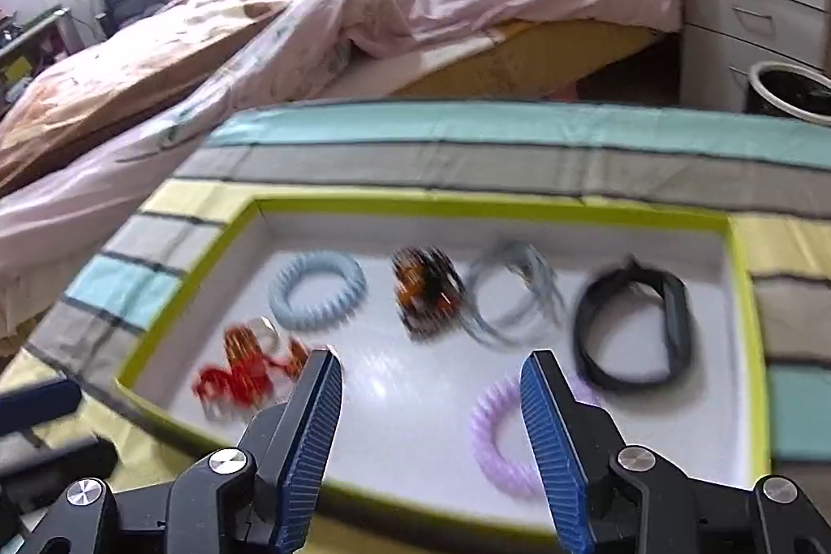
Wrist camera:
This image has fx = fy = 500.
Width of the blue coil located at (302,319) please. Report lengths in cm.
5.4
So which is further, the blue coil located at (302,319) or the tray?
blue coil
